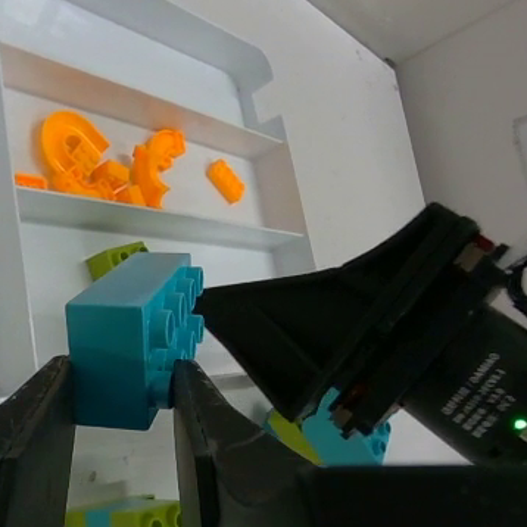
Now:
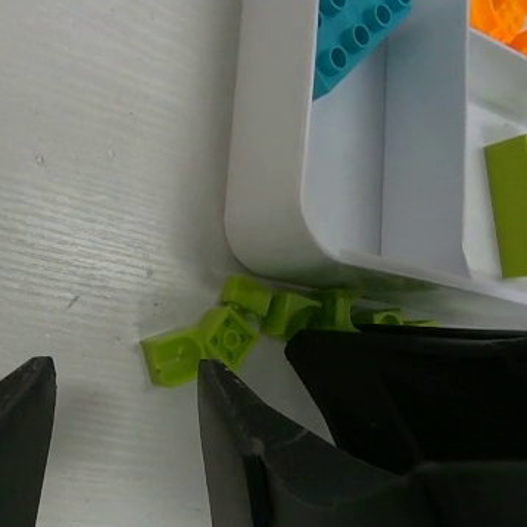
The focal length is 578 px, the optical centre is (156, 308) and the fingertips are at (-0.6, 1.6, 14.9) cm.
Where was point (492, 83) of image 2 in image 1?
[72, 214]
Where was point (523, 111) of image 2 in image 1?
[114, 225]
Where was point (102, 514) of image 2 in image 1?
out of view
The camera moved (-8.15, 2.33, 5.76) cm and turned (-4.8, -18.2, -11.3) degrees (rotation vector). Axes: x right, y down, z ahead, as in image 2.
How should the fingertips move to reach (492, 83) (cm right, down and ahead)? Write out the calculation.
Same point in image 1: (72, 214)
Lens distortion: small
With the camera's turn undone = (72, 214) rotated by (4.8, 18.2, 11.3) degrees = (282, 166)
Disparity in x = 282 - 492 = -210 px
Pixels from centre = 282 - 156 = 126 px
Depth = (focal length * move right - pixels from centre * move ahead) / disparity = (578 * (-8.15) - 126 * 5.76) / (-210) = (-4710.7 - 725.76) / (-210) = -5436.46 / (-210) = 25.9 cm
Right of the camera: about 15.3 cm
Down from the camera: about -10.2 cm
From the fingertips = (right, down, depth) - fingertips = (15.3, -10.2, 25.9) - (-0.6, 1.6, 14.9) = (15.9, -11.8, 11.0) cm
Between the fingers? no
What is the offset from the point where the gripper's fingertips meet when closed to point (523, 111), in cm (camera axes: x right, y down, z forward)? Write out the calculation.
Same point in image 1: (114, 225)
Lens distortion: small
With the camera's turn undone = (114, 225) rotated by (4.8, 18.2, 11.3) degrees = (324, 183)
Disparity in x = 324 - 523 = -199 px
Pixels from centre = 324 - 156 = 168 px
Depth = (focal length * move right - pixels from centre * move ahead) / disparity = (578 * (-8.15) - 168 * 5.76) / (-199) = (-4710.7 - 967.68) / (-199) = -5678.38 / (-199) = 28.5 cm
Right of the camera: about 18.4 cm
Down from the camera: about -9.9 cm
From the fingertips = (right, down, depth) - fingertips = (18.4, -9.9, 28.5) - (-0.6, 1.6, 14.9) = (19.0, -11.5, 13.6) cm
Between the fingers? no
